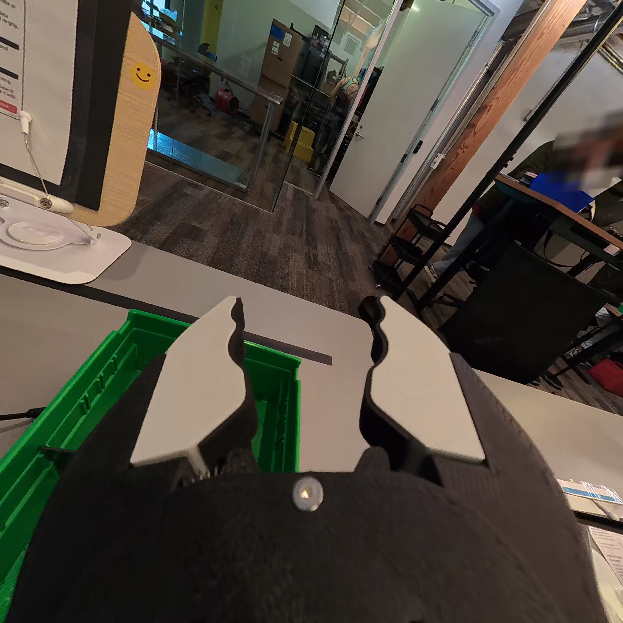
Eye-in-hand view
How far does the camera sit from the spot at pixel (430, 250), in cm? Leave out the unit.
171
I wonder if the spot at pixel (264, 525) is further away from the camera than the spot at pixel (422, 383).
no
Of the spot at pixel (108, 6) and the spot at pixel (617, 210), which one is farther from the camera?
spot at pixel (617, 210)
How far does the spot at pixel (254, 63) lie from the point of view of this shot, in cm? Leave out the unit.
456
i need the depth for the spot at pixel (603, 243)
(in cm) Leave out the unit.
187
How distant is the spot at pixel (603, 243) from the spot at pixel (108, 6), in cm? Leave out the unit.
281
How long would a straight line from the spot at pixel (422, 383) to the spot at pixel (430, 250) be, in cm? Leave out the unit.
185
